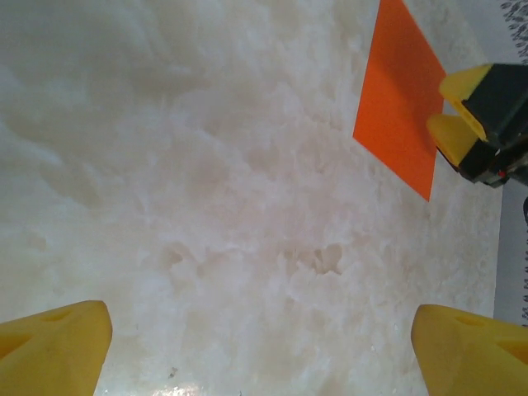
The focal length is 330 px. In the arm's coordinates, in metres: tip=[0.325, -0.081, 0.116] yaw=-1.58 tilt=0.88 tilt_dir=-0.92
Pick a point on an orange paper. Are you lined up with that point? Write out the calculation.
Orange paper: pixel (400, 96)
Spot straight below the gripper: (125, 271)
Offset right in the picture ≈ 0.303 m
Offset up in the picture ≈ 0.166 m
Picture right, in the arm's axes = (cos(yaw), sin(yaw)) = (cos(-1.58), sin(-1.58)) = (-0.009, -1.000)
Picture up, in the arm's axes = (-sin(yaw), cos(yaw)) = (1.000, -0.009)
Move = offset right × picture right + offset up × picture up = 0.303 × (-0.009, -1.000) + 0.166 × (1.000, -0.009) = (0.163, -0.304) m
New position = tip + move = (0.325, -0.081) + (0.163, -0.304) = (0.488, -0.385) m
Length of the move = √(0.163² + (-0.304)²) = 0.345 m
Lined up (within 0.02 m)? 0.345 ≥ 0.02, so no
